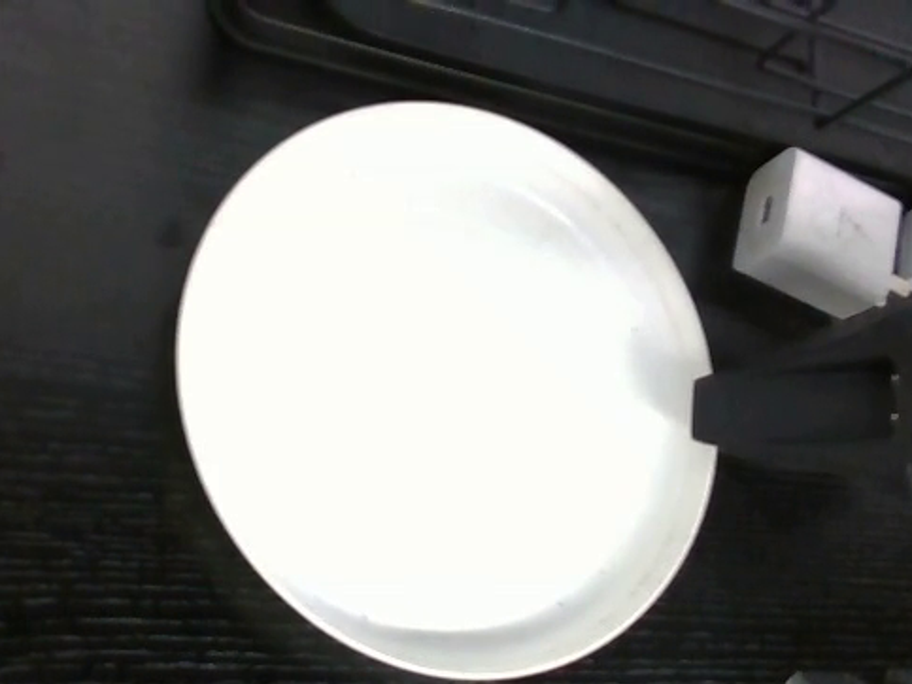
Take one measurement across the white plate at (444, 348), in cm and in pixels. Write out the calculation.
Real span ≈ 19.4 cm
Opposite edges: (427, 104), (461, 677)
Span in pixels = √((461 - 427)² + (677 - 104)²) = 574 px
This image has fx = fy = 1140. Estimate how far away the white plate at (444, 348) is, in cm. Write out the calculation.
Depth = focal length × real span / span in pixels = 1140 × 19.4 / 574 = 38.5 cm
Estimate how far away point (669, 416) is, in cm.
43.1
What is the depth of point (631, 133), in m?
0.452
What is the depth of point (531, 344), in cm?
41.6
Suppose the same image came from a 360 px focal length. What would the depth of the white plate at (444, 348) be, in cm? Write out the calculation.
Depth = focal length × real span / span in pixels = 360 × 19.4 / 574 = 12.2 cm
